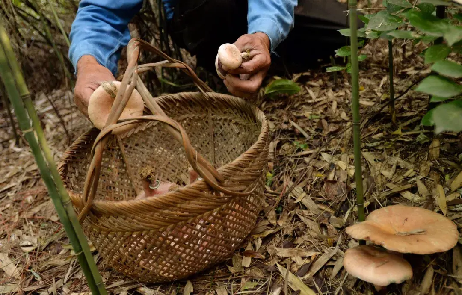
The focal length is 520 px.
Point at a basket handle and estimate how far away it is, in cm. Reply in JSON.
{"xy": [155, 110], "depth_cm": 81.2}
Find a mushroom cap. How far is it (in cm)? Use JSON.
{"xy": [407, 230], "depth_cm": 77.1}
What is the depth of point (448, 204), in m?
0.88
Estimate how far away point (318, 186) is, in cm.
104.6
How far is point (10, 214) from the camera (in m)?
1.19
